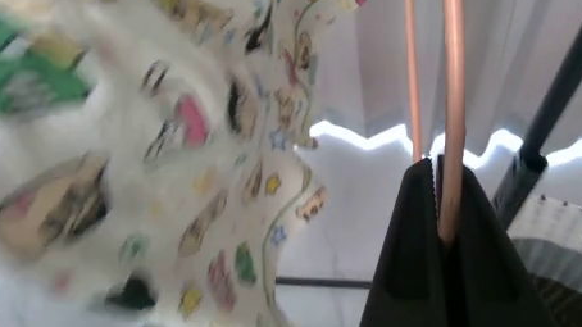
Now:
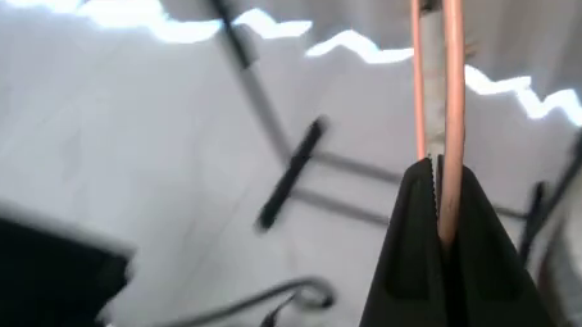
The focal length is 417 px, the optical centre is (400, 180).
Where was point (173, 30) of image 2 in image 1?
out of view
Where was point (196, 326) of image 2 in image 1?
out of view
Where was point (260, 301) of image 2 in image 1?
out of view
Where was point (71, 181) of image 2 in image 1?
out of view
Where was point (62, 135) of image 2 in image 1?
out of view
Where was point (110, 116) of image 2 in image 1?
out of view
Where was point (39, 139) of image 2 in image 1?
out of view
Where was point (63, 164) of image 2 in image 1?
out of view
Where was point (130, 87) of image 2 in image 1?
out of view
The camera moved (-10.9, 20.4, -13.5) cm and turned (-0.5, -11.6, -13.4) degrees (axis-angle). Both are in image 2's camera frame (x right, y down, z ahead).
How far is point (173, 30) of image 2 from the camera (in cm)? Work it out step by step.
In image 1: out of view, so can't triangulate
Estimated depth ≈ 154.0 cm
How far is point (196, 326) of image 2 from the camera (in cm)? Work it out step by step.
In image 1: out of view, so can't triangulate
Estimated depth ≈ 107.8 cm
